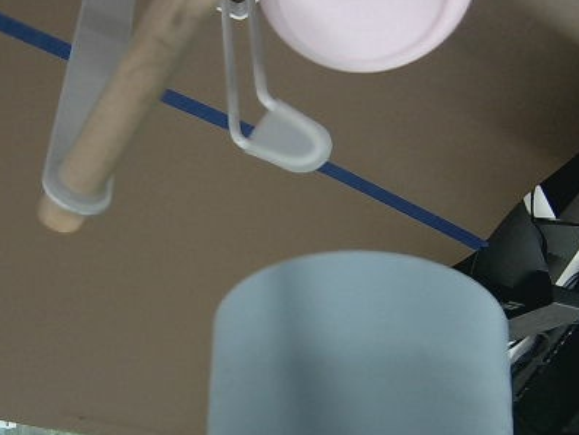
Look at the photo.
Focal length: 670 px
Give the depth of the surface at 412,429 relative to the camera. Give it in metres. It's 0.116 metres away.
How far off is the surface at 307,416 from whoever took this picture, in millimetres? 118 millimetres, roughly.
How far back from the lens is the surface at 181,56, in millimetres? Depth: 167 millimetres.
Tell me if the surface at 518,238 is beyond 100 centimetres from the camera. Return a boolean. False
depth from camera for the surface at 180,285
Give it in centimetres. It's 49.9 centimetres away.
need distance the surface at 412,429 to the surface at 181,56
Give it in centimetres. My estimate is 10.4 centimetres.
